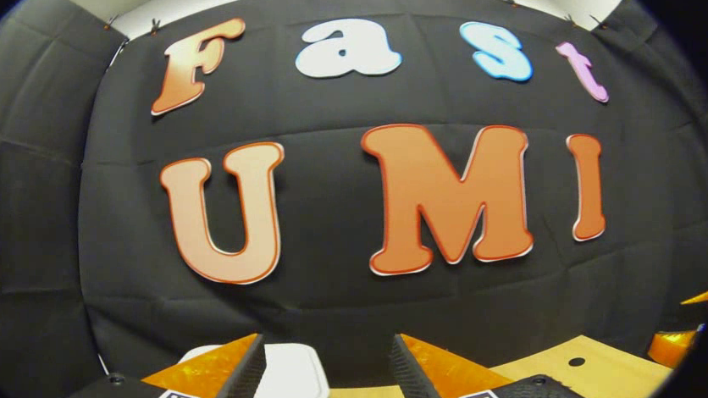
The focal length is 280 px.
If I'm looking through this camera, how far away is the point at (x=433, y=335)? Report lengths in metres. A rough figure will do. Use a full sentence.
The range from the camera to the point at (x=433, y=335) is 0.50 metres.
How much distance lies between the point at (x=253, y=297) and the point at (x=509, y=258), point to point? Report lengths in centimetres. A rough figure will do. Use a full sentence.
The direct distance between the point at (x=253, y=297) and the point at (x=509, y=258) works out to 57 centimetres.
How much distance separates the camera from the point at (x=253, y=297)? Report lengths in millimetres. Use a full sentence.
The range from the camera to the point at (x=253, y=297) is 525 millimetres.
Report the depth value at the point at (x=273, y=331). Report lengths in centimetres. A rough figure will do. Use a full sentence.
Looking through the camera, the point at (x=273, y=331) is about 52 centimetres away.
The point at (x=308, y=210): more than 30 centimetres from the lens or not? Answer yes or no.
yes
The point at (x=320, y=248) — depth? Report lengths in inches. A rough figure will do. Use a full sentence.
The estimated depth of the point at (x=320, y=248) from the camera is 21 inches.
